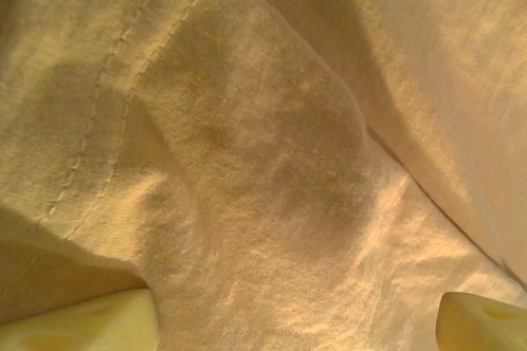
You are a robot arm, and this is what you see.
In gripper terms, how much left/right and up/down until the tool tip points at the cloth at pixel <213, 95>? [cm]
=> 1.7 cm to the left and 4.6 cm up, then it's aligned.
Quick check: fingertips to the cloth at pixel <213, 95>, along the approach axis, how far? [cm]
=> Around 1.4 cm forward.
